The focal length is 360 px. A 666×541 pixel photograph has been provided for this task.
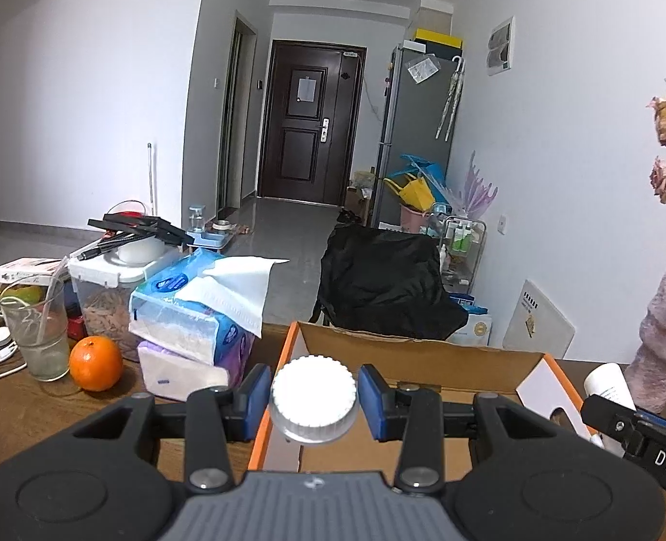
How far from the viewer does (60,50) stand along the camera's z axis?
6.393 feet

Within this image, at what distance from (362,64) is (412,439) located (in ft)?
15.478

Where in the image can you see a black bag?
(385, 286)

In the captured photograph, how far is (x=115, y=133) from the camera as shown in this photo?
226.4cm

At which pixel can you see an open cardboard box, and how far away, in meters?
(414, 361), 0.414 meters

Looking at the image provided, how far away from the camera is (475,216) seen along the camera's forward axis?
207.9 cm

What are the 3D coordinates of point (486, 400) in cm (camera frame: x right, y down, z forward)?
(4.4, 3.7, 9.2)

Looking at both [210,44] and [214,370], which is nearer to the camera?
[214,370]

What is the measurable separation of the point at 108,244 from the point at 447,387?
0.441 m

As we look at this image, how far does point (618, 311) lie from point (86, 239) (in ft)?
11.292

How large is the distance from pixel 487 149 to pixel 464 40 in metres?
1.262

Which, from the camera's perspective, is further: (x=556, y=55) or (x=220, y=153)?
(x=220, y=153)

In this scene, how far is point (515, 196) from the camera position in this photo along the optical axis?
1594 mm

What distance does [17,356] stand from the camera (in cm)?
32.8

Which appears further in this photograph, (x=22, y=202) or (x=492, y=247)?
(x=22, y=202)

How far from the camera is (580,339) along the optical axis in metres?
0.967

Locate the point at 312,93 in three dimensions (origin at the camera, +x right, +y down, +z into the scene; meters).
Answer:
(-0.245, -2.241, 4.190)

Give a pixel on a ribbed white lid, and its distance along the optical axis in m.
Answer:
[314,406], 0.136 m

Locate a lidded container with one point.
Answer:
(110, 291)

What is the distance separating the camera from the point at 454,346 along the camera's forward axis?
1.325 feet

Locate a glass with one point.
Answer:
(35, 335)

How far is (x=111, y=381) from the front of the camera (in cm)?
32.4
